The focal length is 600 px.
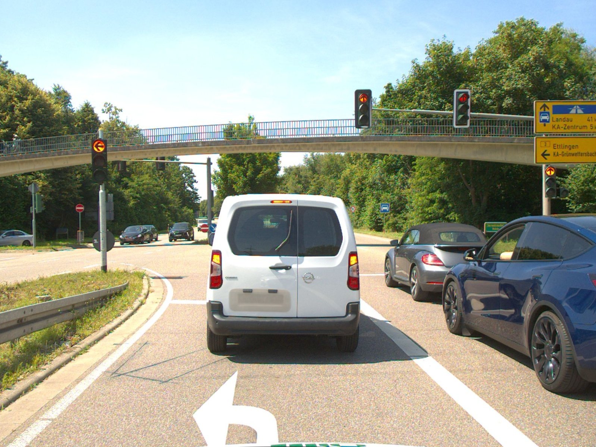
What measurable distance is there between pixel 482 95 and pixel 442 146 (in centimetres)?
466

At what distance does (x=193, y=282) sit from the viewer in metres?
15.0

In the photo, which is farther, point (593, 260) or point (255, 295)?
point (255, 295)

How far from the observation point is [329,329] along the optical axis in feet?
21.4

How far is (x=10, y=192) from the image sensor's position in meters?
52.9

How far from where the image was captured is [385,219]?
206 ft

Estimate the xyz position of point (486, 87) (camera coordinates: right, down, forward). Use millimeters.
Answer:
(11801, -8096, 37851)

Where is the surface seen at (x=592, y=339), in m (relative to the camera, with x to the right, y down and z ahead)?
(2.41, 0.91, 4.99)

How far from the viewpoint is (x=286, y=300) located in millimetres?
6514

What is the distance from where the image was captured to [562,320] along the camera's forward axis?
5455 millimetres

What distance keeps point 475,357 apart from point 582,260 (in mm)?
1815

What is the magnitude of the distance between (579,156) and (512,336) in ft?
59.0

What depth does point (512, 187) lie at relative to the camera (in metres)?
46.9

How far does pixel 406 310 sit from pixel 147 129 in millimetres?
31922

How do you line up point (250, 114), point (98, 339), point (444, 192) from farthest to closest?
point (250, 114), point (444, 192), point (98, 339)

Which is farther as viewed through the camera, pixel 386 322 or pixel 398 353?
pixel 386 322

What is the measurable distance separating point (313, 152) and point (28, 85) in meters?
35.2

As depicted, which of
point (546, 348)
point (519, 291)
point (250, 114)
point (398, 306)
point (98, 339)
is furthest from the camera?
point (250, 114)

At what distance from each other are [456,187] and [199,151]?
17571mm

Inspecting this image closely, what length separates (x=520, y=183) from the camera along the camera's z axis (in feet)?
160

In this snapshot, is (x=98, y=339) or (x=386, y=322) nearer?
(x=98, y=339)

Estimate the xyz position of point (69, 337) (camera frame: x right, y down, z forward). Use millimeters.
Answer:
(-2784, 1321, 7280)

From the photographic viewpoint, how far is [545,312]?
5869 mm
